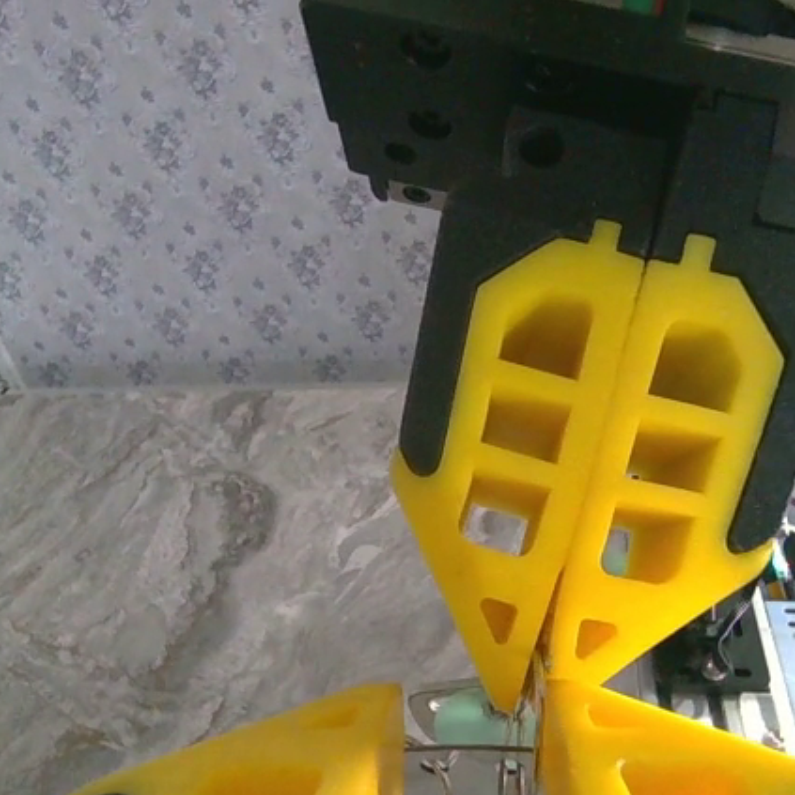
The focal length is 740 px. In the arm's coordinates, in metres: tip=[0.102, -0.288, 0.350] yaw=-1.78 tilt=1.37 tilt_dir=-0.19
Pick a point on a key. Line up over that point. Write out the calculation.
Key: at (478, 720)
Going straight down, the gripper lands: below the image
Error right in the image ≈ 0.001 m
Error up in the image ≈ 0.007 m
Image right, in the arm's axes = (cos(yaw), sin(yaw)) = (cos(-1.78), sin(-1.78)) = (-0.208, -0.978)
Image up, in the arm's axes = (-sin(yaw), cos(yaw)) = (0.978, -0.208)
Move = error right × image right + error up × image up = 0.001 × (-0.208, -0.978) + 0.007 × (0.978, -0.208) = (0.007, -0.002) m
New position = tip + move = (0.102, -0.288) + (0.007, -0.002) = (0.109, -0.290) m
Length of the move = √(0.007² + (-0.002)²) = 0.007 m
Lined up before moving (within 0.02 m)? 0.007 < 0.02, so yes
